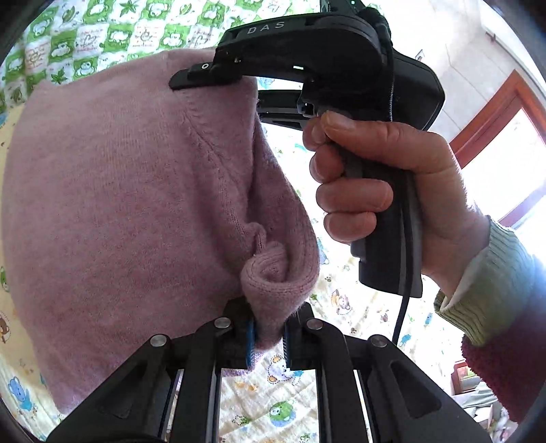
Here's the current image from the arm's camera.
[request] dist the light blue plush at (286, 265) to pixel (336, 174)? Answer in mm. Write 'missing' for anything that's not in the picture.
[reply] missing
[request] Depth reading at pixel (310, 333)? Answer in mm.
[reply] ~68mm
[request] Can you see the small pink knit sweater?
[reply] yes
